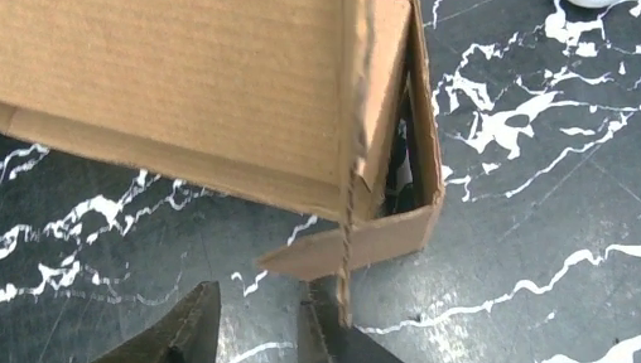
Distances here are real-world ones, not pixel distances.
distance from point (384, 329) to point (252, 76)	5 inches
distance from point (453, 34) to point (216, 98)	6 inches
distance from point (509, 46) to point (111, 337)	8 inches
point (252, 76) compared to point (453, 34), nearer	point (252, 76)
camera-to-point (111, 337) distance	9 inches
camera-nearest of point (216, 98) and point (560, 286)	point (216, 98)
